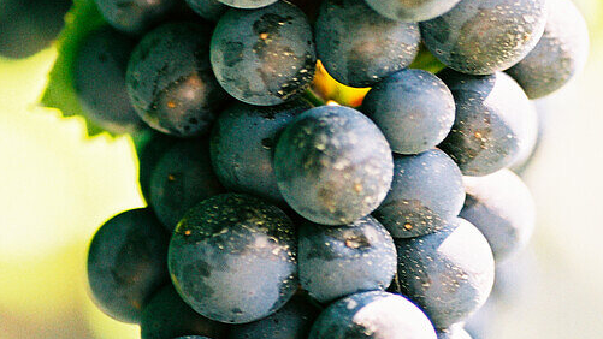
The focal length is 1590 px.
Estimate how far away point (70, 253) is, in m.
0.30
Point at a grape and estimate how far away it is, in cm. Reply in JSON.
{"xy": [235, 257], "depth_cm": 18.0}
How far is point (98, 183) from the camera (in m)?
0.30
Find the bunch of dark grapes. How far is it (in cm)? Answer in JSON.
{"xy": [336, 60], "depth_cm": 18.4}
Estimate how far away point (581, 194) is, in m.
0.30
